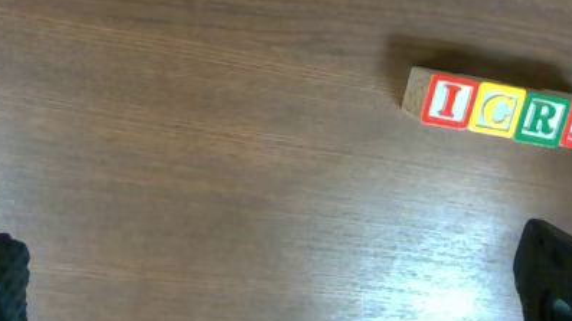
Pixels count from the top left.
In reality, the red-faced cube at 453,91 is 2.8 cm wide.
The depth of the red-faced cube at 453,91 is 27.1 cm.
